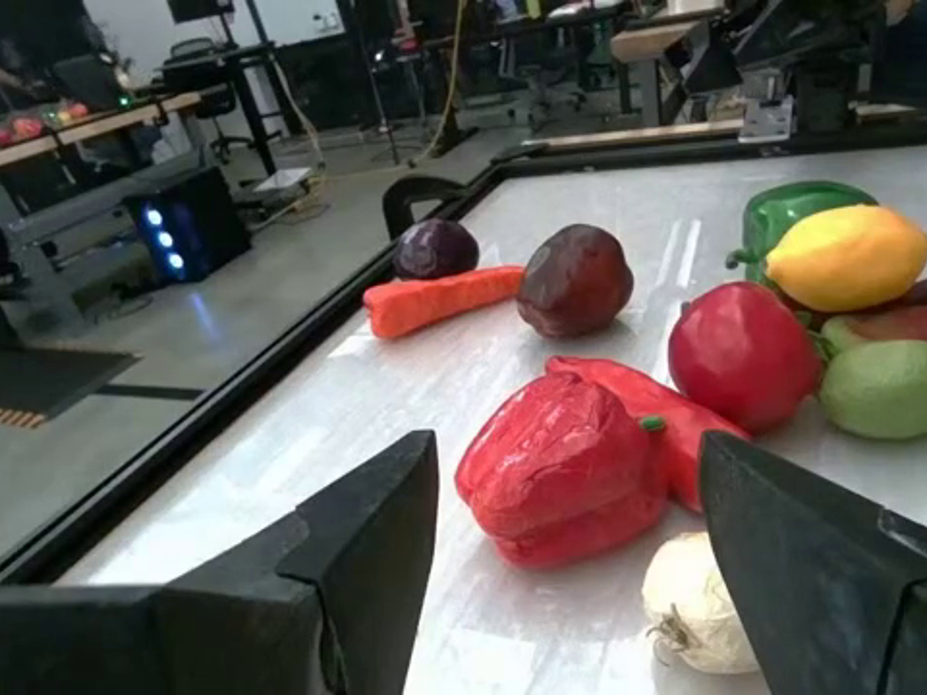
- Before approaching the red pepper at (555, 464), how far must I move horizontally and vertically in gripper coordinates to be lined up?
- 0.6 centimeters to the right and 6.3 centimeters down.
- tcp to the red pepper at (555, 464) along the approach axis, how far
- 10.8 centimeters.
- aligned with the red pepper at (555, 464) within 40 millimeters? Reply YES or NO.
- NO.
